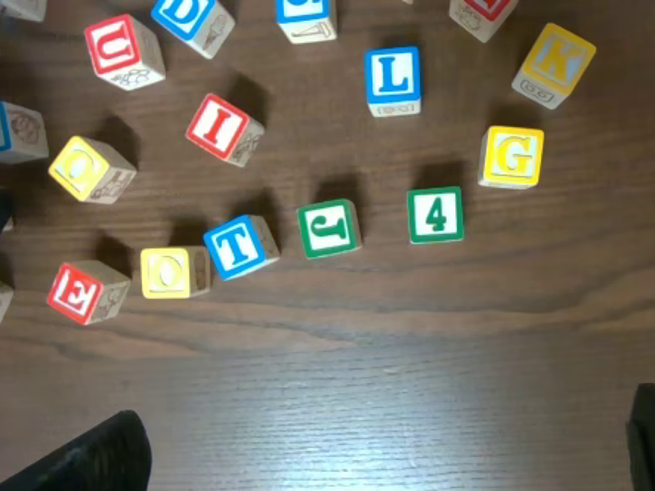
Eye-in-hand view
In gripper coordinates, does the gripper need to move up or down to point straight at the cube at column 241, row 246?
down
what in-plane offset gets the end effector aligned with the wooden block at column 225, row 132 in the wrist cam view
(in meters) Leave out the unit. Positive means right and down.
-0.088, -0.025
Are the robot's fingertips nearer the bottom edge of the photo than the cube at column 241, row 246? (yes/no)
Yes.
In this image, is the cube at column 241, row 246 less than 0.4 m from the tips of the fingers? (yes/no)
Yes.
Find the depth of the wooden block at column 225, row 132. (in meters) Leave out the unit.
0.278
